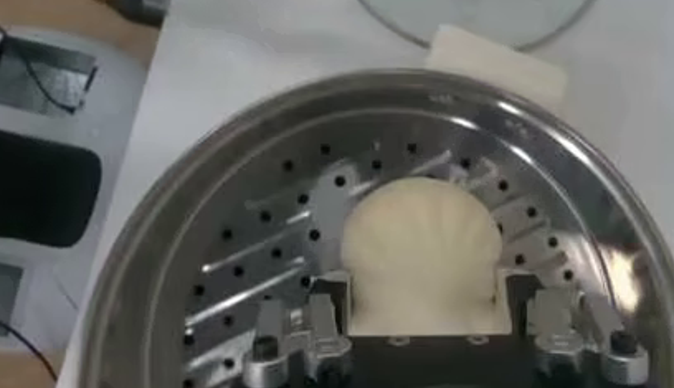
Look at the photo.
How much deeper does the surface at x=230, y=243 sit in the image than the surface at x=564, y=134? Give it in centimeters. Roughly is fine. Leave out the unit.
7
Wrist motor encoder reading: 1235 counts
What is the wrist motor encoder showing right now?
The wrist motor encoder reads 1235 counts.
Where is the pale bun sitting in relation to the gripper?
The bun is right in front of the gripper, between its jaws and over the round pan.
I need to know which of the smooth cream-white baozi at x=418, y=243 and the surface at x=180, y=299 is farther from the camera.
surface at x=180, y=299
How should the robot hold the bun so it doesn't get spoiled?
It should grip the bun gently from both sides, since squeezing hard could dent or squash it.
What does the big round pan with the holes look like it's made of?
Shiny metal, probably stainless steel
